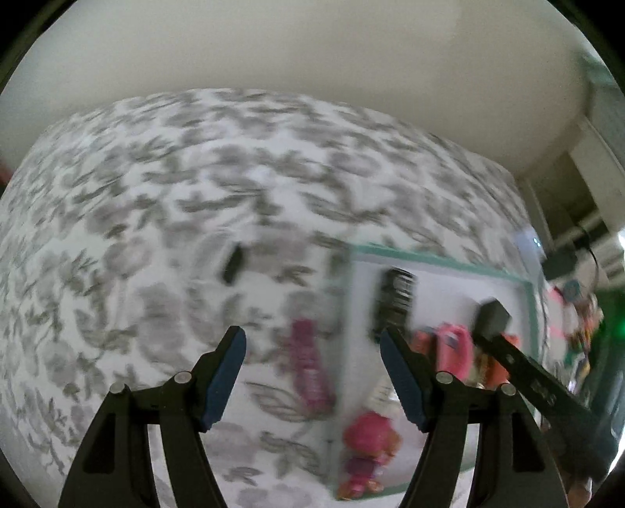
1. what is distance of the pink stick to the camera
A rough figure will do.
About 190 mm.
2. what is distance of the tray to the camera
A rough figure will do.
About 226 mm.
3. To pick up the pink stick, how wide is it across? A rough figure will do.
Something like 26 mm.
